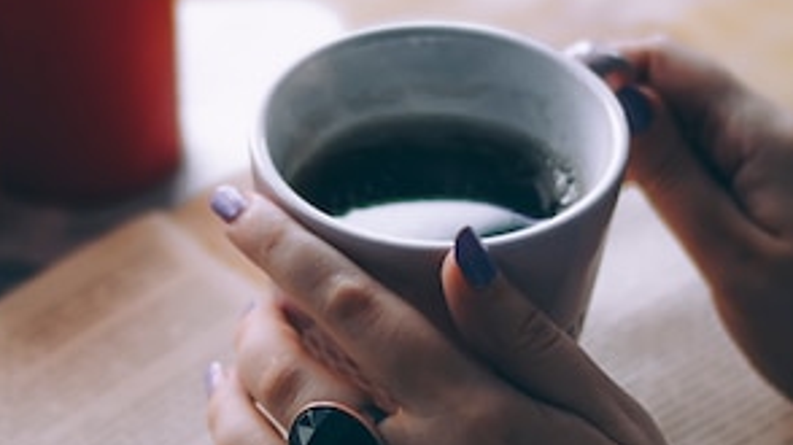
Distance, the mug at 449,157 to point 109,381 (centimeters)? 11
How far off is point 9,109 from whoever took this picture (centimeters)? 85
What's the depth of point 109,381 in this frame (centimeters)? 78
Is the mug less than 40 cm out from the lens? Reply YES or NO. NO
